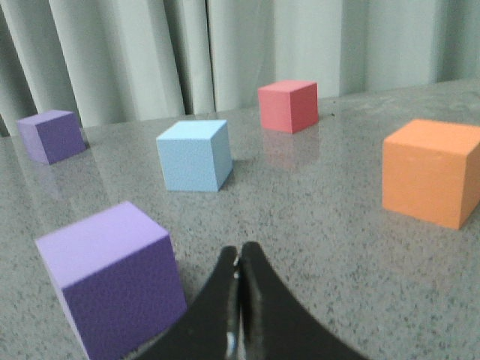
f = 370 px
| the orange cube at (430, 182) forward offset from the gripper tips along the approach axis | 16.2 centimetres |
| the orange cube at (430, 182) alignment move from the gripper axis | right 14.1 centimetres, down 3.5 centimetres |
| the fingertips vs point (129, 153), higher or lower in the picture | lower |
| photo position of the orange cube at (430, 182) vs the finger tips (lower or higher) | higher |
